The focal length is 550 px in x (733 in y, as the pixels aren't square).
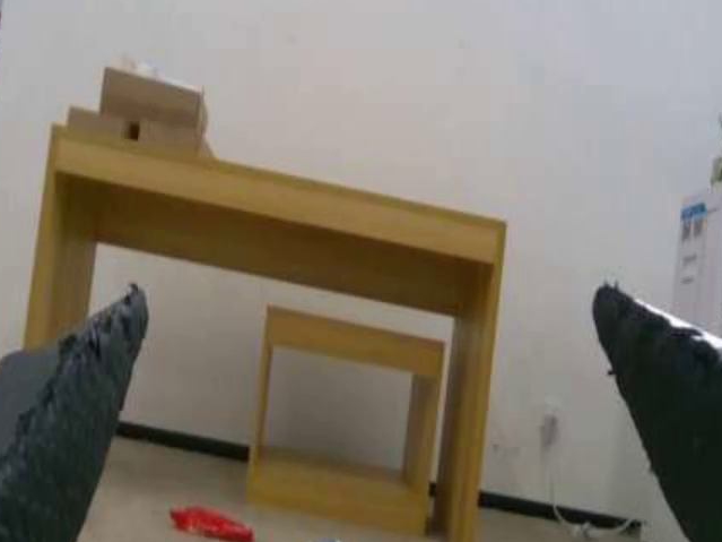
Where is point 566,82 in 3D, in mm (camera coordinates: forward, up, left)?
(2381, 593, -859)

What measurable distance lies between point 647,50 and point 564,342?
1.01 metres

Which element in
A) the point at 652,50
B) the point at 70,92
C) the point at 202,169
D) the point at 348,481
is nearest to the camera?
the point at 202,169

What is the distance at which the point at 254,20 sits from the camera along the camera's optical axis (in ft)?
7.33

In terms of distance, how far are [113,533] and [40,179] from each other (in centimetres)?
131.3

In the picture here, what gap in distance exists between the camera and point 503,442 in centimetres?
225.7

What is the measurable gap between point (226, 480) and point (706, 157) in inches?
87.93

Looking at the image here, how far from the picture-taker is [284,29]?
224.7 cm

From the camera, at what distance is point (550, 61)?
237.7cm

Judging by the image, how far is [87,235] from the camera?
177.5cm

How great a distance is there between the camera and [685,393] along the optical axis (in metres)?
0.10

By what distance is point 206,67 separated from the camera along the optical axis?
2.20 meters

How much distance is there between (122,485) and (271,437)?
0.67m

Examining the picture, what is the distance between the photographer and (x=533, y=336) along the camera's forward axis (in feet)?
7.55

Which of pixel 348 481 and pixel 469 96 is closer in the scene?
pixel 348 481

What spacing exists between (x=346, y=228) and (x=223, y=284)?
30.35 inches

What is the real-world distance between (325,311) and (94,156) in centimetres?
100.2

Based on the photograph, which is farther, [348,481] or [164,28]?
[164,28]

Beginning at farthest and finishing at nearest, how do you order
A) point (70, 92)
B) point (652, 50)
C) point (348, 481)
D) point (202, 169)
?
point (652, 50) > point (70, 92) > point (348, 481) > point (202, 169)

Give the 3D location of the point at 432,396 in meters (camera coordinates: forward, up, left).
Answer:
(1.778, -0.308, -0.226)

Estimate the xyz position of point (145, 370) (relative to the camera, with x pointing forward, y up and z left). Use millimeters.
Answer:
(2095, -296, 859)

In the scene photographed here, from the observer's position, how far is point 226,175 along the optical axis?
5.172ft

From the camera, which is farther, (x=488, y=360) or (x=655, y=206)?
(x=655, y=206)
